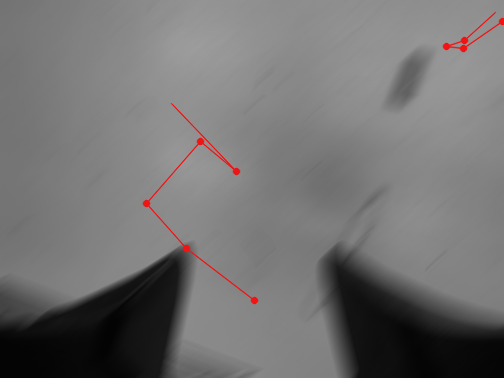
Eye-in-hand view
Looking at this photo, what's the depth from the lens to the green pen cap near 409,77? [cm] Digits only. 19.7
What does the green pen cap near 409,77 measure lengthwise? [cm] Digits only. 3.2
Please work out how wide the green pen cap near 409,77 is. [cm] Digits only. 1.3
